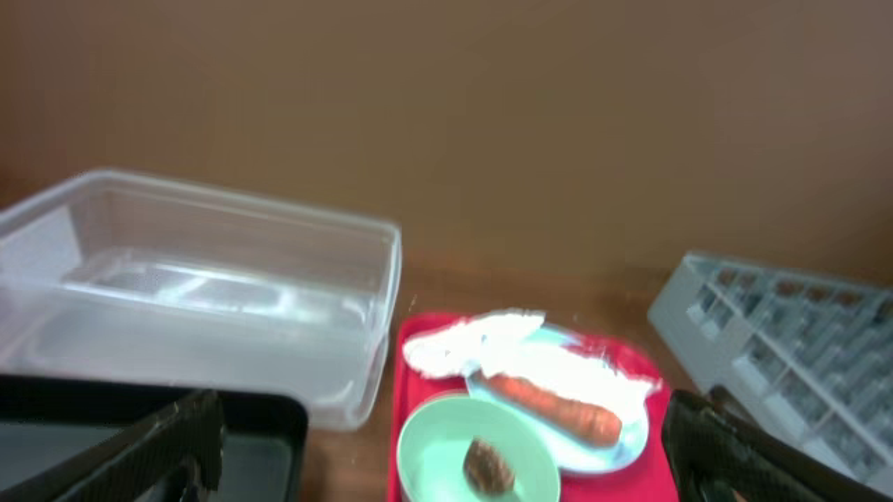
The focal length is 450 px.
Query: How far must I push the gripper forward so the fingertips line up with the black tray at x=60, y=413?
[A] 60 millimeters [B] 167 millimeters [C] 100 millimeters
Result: B
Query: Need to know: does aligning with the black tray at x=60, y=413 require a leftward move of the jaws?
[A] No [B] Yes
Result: B
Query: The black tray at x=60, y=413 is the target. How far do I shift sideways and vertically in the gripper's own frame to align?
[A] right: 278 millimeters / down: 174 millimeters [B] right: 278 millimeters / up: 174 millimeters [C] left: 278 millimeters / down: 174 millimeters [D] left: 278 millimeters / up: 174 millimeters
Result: C
